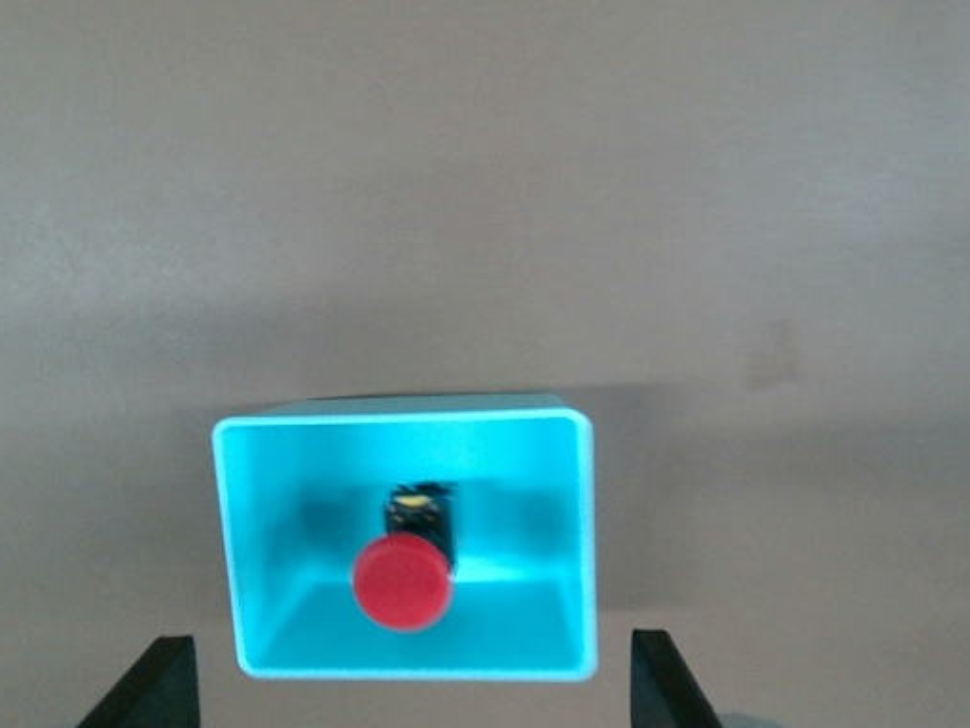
**The red button sits on which side of the fingers, left or right?**
left

**How much farther forward along the gripper's axis is the red button than the fingertips? Roughly is fine.**
roughly 11 cm

